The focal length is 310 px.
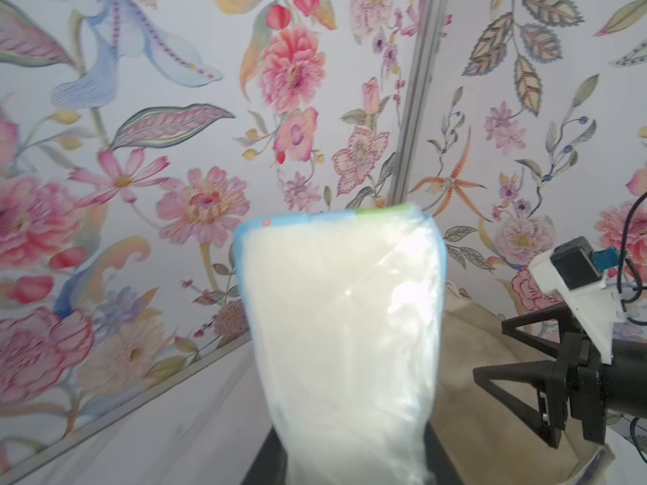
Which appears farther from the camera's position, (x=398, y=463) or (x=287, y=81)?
(x=287, y=81)

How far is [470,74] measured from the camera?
0.593 m

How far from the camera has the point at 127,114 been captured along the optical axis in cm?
40.9

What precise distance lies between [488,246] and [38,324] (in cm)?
79.9

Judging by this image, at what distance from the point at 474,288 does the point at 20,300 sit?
0.823 m

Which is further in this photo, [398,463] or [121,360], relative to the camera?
[121,360]

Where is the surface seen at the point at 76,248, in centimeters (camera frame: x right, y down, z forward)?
(-32.4, 0.7, 44.5)

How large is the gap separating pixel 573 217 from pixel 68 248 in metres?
0.799

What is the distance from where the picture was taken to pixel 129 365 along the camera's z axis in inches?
22.56

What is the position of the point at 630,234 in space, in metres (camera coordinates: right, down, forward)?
(0.514, -0.013, 0.468)

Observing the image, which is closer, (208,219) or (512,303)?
(208,219)

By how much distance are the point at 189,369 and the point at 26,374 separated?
22.8cm

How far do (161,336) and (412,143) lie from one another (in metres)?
0.659

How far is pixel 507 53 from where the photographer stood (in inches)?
20.88

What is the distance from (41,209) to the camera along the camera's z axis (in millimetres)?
402

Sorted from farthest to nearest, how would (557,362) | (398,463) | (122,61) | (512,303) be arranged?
(512,303)
(122,61)
(557,362)
(398,463)

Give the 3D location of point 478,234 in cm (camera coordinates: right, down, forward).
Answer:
(36.3, -1.8, 68.9)

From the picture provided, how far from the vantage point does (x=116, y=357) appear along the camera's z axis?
21.75 inches

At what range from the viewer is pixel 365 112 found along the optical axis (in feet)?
2.123

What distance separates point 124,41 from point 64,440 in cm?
56.7

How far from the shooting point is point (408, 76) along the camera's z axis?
67.3 cm

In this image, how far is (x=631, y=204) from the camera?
0.458 meters

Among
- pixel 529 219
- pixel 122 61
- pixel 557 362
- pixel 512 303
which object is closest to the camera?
pixel 557 362
